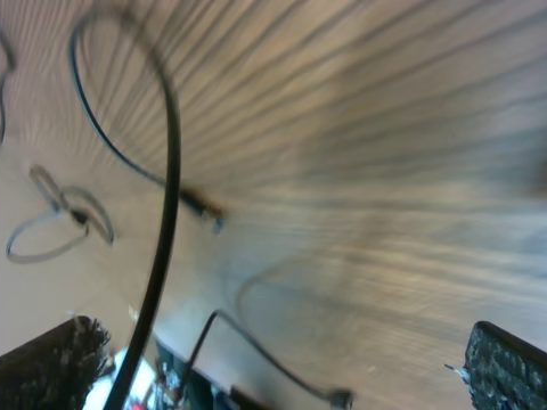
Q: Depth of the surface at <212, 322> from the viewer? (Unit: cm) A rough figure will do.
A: 43
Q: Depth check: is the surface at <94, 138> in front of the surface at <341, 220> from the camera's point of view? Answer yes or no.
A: no
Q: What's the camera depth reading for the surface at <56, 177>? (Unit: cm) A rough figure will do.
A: 56
